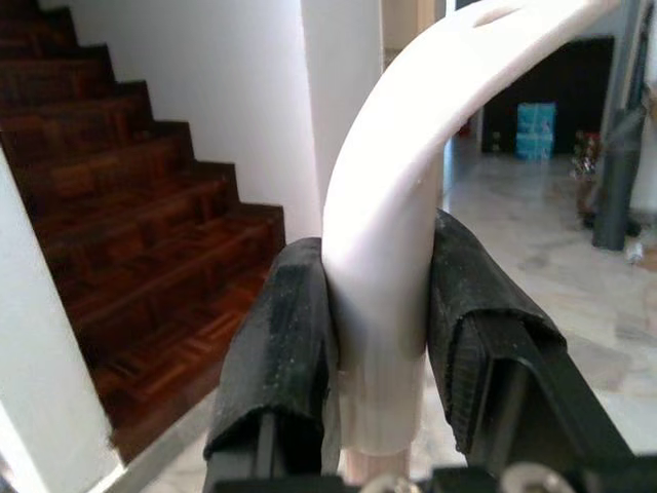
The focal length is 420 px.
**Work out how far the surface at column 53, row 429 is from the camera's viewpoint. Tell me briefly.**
The surface at column 53, row 429 lies at roughly 756 mm from the camera.

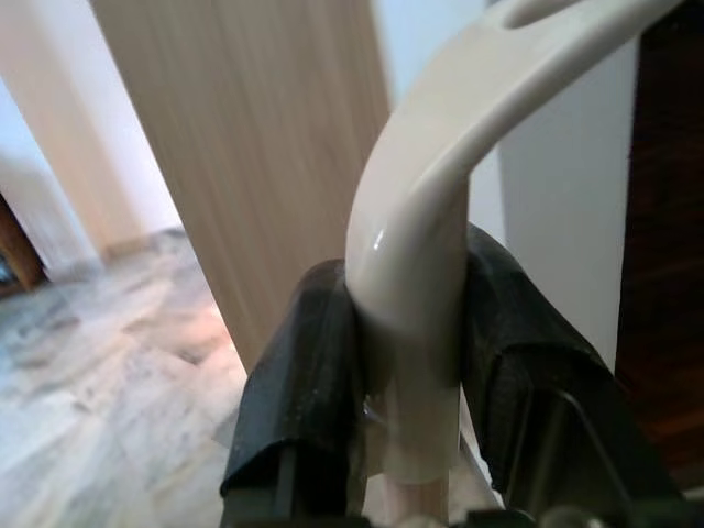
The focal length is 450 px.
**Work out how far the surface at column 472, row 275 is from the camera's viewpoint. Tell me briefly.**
The surface at column 472, row 275 lies at roughly 72 mm from the camera.

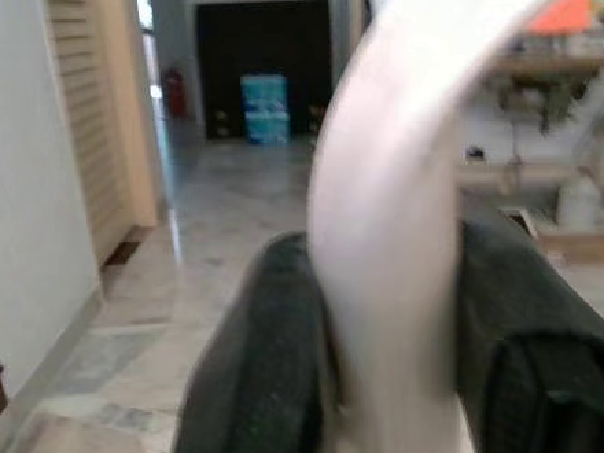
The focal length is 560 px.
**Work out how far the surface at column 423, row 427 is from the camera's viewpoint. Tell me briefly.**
The surface at column 423, row 427 lies at roughly 82 mm from the camera.

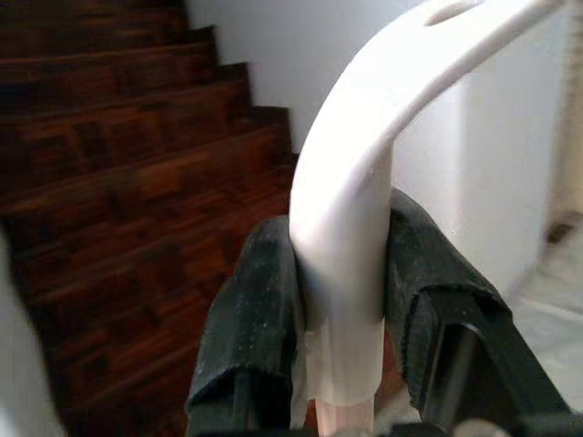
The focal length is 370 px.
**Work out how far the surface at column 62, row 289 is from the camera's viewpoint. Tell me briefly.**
The surface at column 62, row 289 lies at roughly 804 mm from the camera.

